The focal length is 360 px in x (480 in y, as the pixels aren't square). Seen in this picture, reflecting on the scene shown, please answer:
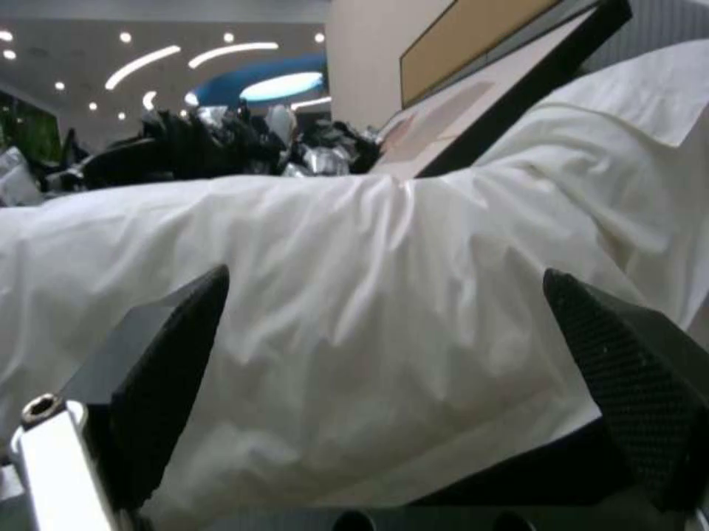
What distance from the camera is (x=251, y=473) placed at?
313mm

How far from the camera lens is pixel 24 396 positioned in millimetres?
278

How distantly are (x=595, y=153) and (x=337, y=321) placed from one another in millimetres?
297

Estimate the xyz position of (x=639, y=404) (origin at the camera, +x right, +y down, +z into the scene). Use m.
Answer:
(0.065, 0.024, 0.082)

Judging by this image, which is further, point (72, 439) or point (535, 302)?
point (535, 302)

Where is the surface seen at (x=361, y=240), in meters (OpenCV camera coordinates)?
(0.005, -0.017, 0.331)

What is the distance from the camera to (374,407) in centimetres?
32.3

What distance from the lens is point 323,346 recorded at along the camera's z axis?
1.018 feet

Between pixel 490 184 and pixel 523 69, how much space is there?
0.194 meters

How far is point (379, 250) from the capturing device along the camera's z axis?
328mm

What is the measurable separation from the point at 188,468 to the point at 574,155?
1.437 ft

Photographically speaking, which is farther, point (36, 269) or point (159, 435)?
point (36, 269)

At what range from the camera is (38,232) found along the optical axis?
29.8cm

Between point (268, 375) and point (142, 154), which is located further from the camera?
point (142, 154)

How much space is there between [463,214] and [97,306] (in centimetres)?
33.0

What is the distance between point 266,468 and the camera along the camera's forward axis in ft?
1.033

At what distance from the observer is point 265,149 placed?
925 millimetres

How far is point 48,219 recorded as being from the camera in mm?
306

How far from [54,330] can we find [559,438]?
1.545 feet

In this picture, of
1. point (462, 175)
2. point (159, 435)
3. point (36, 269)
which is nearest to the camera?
point (159, 435)

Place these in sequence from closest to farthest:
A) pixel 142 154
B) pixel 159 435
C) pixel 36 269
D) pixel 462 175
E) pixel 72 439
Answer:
pixel 72 439
pixel 159 435
pixel 36 269
pixel 462 175
pixel 142 154

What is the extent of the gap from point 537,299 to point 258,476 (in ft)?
0.937

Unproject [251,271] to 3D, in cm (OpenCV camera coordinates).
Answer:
(-9.1, 0.4, 31.5)
